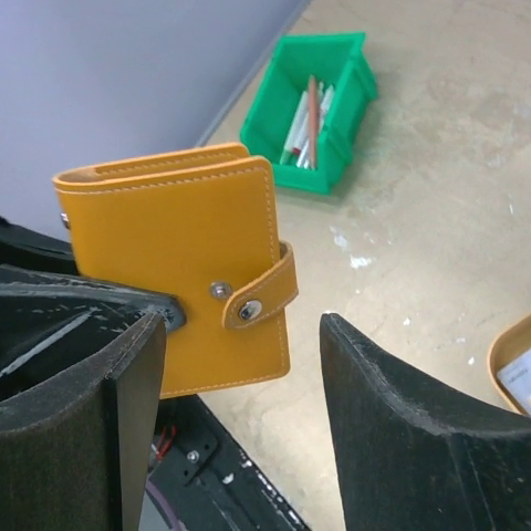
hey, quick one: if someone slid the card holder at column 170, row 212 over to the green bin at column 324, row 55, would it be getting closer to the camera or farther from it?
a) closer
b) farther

b

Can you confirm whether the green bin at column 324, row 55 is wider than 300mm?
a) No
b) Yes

a

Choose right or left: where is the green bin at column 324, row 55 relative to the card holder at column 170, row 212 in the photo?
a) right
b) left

a

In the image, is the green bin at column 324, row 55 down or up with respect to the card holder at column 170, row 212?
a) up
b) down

a

